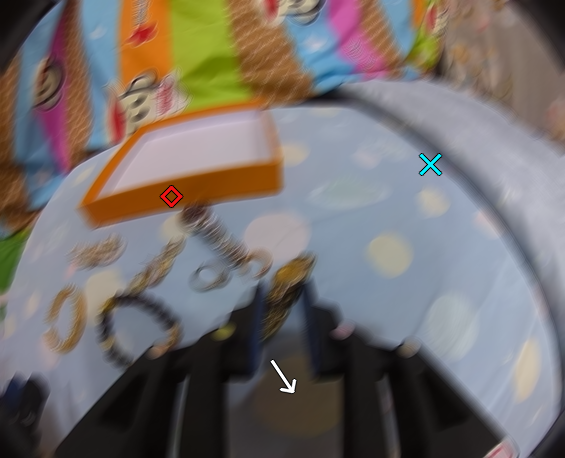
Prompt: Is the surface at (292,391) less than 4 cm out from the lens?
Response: no

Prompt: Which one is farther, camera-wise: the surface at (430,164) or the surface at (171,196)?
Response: the surface at (430,164)

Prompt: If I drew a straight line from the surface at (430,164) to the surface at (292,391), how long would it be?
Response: about 28.3 cm

